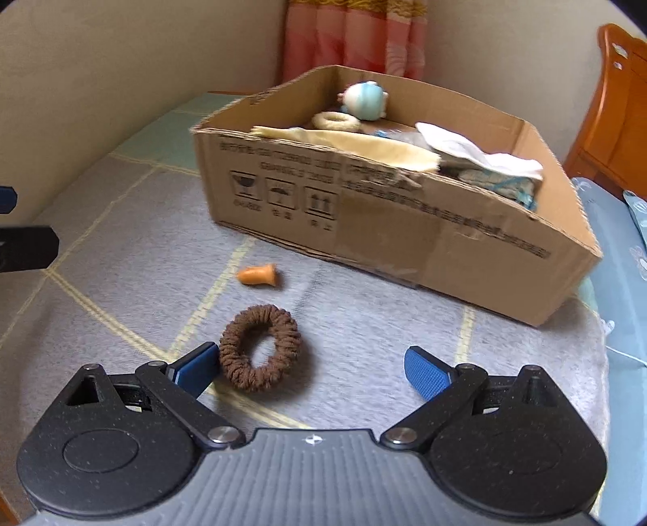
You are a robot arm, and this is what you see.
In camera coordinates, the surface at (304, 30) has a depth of 52.6 centimeters.
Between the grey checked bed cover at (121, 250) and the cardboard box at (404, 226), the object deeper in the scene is the grey checked bed cover.
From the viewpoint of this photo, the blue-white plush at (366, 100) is 28.8 centimeters away.
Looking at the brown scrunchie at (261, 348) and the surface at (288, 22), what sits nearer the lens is the brown scrunchie at (261, 348).
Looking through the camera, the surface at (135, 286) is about 17.8 centimeters away.
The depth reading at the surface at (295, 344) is 14.5 centimeters.
